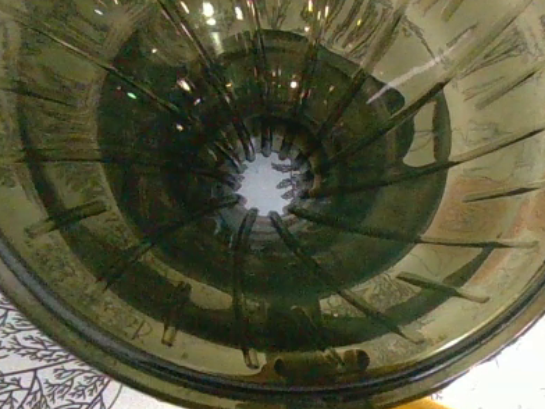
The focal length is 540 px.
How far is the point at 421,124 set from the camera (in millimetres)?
126

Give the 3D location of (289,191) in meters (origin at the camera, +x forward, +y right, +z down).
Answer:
(0.151, 0.005, -0.004)

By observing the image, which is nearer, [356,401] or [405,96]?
[356,401]

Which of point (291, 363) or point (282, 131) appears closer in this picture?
point (291, 363)

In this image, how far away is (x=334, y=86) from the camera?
5.54 inches

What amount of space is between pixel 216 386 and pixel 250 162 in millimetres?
87

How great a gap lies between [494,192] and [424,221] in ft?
0.063

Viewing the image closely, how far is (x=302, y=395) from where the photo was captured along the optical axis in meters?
0.072

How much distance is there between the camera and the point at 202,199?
14.3 cm

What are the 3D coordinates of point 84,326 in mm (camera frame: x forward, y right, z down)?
(69, -24, 15)

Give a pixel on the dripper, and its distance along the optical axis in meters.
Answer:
[270,148], 0.150 meters

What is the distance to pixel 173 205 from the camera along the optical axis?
0.447ft

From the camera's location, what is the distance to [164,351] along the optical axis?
2.88 inches

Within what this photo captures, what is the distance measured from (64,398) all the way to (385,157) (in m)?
0.106

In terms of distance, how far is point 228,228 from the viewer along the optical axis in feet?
0.475

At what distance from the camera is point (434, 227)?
0.114 m

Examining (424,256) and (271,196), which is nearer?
(424,256)
